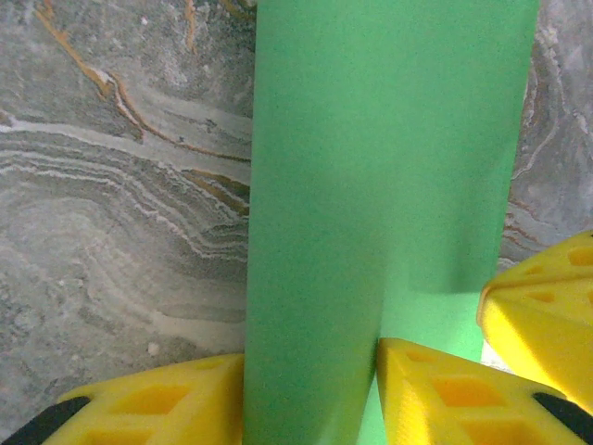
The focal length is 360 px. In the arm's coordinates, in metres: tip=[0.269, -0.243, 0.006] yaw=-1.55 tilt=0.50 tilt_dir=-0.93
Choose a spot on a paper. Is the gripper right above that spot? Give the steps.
Paper: pixel (310, 409)
Where the gripper would land: (306, 359)
Gap right in the image ≈ -0.004 m
Gap up in the image ≈ -0.005 m
Image right, in the arm's axes = (cos(yaw), sin(yaw)) = (cos(-1.55), sin(-1.55)) = (0.021, -1.000)
Image up, in the arm's axes = (-sin(yaw), cos(yaw)) = (1.000, 0.021)
Move = gap right × image right + gap up × image up = -0.004 × (0.021, -1.000) + (-0.005) × (1.000, 0.021) = (-0.005, 0.004) m
New position = tip + move = (0.269, -0.243) + (-0.005, 0.004) = (0.264, -0.239) m
Distance to move = √((-0.005)² + 0.004²) = 0.006 m
Lined up (within 0.02 m)? 0.006 < 0.02, so yes
